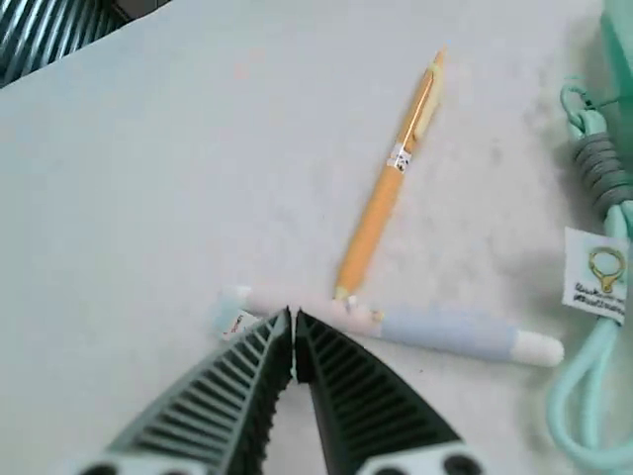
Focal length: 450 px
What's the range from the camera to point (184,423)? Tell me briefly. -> Close to 85 mm.
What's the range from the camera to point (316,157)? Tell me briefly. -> Close to 237 mm.
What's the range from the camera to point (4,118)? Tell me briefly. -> Close to 401 mm.
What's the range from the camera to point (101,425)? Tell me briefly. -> Close to 210 mm.
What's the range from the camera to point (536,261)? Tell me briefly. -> Close to 169 mm.
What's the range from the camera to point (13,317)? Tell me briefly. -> Close to 271 mm.
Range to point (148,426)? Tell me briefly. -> 84 mm, roughly.
